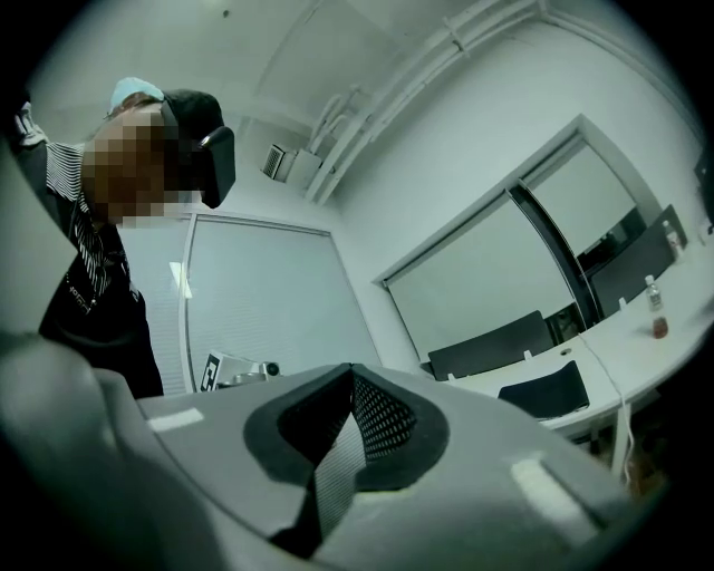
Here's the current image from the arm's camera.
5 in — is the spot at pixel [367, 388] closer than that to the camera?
yes
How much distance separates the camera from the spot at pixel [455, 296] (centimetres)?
86.1
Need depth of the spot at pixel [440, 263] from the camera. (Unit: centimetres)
90.1
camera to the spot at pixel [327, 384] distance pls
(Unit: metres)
0.079
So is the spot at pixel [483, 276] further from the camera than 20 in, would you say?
yes
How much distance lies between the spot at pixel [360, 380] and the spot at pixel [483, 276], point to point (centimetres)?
93.2
